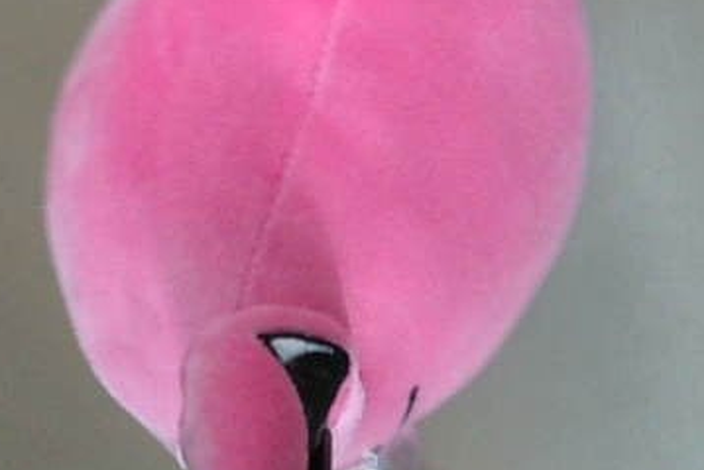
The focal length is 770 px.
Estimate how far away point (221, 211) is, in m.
0.158
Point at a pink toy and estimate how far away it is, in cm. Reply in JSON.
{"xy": [325, 105], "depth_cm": 16.6}
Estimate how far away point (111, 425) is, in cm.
59.1
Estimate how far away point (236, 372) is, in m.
0.131
